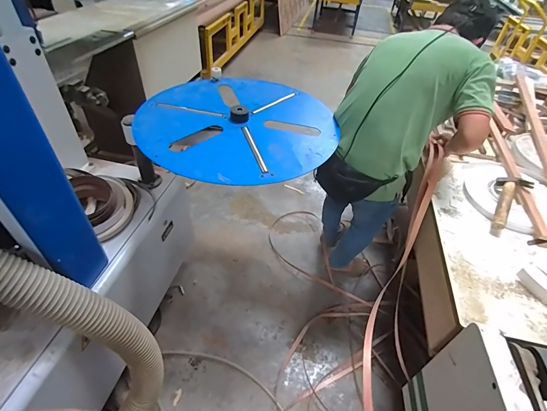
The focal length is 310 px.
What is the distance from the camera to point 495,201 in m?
1.10

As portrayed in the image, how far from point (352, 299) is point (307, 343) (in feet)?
1.16

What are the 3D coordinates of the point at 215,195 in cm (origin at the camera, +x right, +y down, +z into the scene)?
(-41.8, -7.3, 223.2)

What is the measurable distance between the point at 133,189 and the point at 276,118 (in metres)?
0.66

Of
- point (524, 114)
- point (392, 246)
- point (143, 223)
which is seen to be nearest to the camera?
point (143, 223)

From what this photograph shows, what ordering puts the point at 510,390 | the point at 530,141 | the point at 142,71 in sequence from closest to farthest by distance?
the point at 510,390, the point at 530,141, the point at 142,71

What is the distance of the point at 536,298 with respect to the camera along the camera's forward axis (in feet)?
2.79

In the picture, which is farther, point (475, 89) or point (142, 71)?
point (142, 71)

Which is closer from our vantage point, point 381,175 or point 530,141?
point 381,175

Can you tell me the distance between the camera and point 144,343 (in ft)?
3.46

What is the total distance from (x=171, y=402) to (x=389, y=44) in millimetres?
1673

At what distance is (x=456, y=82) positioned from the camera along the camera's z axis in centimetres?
98.3

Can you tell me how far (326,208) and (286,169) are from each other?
0.86 metres

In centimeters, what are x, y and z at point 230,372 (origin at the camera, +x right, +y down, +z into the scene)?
(-19.4, 74.9, 139.4)

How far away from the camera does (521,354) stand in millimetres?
681

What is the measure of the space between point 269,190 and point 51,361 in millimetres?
1681

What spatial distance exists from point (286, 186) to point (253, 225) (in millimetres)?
468

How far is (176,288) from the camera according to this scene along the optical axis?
1663 millimetres

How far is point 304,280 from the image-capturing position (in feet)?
5.77

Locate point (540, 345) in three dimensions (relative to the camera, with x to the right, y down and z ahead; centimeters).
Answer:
(61.0, 31.9, 70.9)

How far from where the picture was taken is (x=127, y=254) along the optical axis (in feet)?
3.59

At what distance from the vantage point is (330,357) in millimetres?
1468

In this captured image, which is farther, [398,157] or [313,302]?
[313,302]
